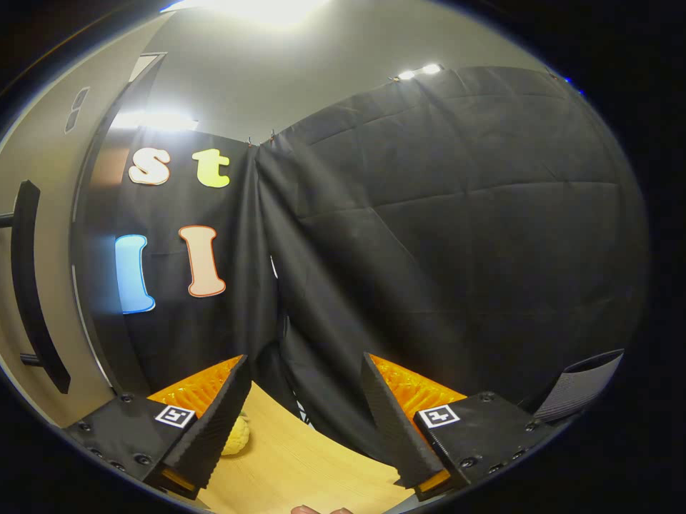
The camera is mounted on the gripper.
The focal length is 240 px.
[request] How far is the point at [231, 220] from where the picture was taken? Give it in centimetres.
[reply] 96.3 cm.
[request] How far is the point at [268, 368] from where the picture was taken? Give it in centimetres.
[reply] 99.7 cm.
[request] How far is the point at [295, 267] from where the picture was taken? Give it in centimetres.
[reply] 100.2 cm.
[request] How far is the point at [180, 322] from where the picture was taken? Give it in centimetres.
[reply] 62.4 cm.
